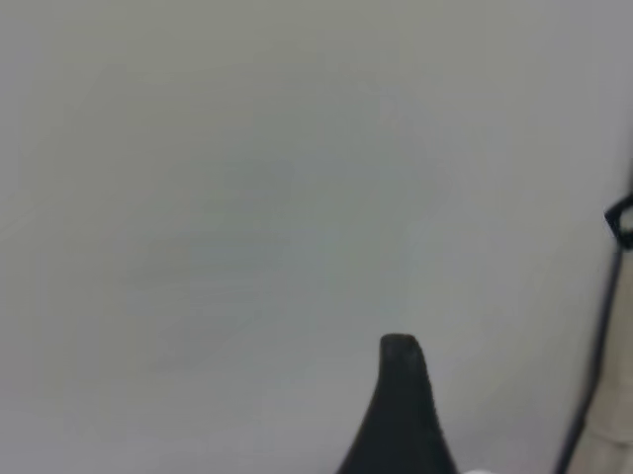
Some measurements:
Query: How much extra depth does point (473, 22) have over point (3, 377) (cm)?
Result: 5.9 cm.
